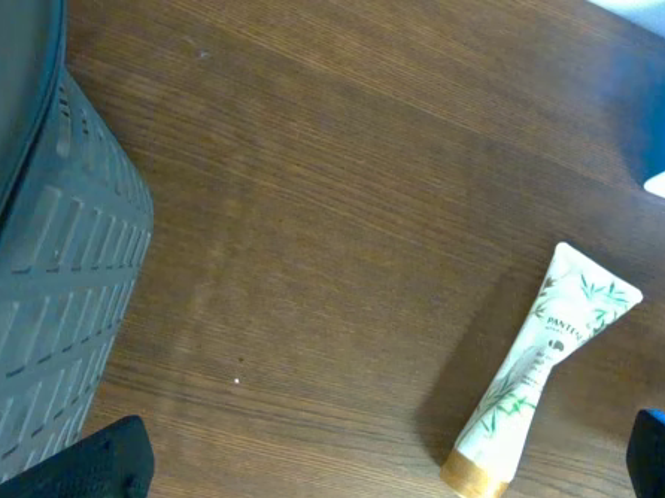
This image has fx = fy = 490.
My fingers need to get to the tan cap. Left or right, up or down, forward or back, by how much each? No need to be exact. Answer in a sentence. Relative to the gripper's fingertips, the tan cap is positioned 2 in right, 9 in down and 7 in forward.
Give the horizontal offset in the image from the fingertips to the grey basket at column 26, row 340. No need to be exact. Answer in a sentence. Measured left/right from the fingertips, the grey basket at column 26, row 340 sits 5 in left.
Going 3.9 in along the direction the fingers point: short of the grey basket at column 26, row 340 still? No.
